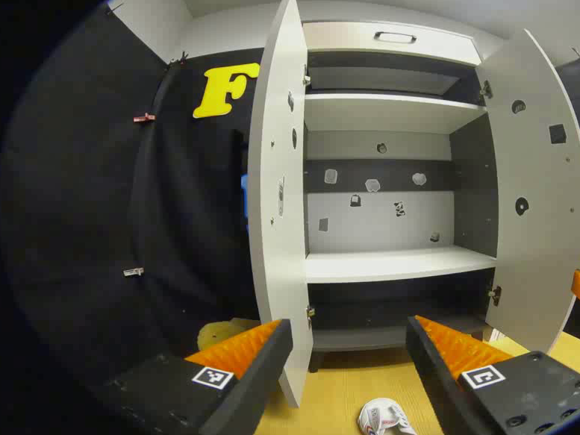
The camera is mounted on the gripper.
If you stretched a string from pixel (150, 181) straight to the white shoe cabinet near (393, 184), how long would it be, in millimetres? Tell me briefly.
The Euclidean distance from pixel (150, 181) to the white shoe cabinet near (393, 184) measures 982 mm.
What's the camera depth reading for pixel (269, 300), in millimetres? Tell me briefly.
Looking through the camera, pixel (269, 300) is about 241 mm away.
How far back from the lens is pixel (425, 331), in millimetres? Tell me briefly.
The camera sees pixel (425, 331) at a depth of 109 mm.
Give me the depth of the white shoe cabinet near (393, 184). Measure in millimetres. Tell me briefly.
In camera coordinates, the white shoe cabinet near (393, 184) has a depth of 705 mm.
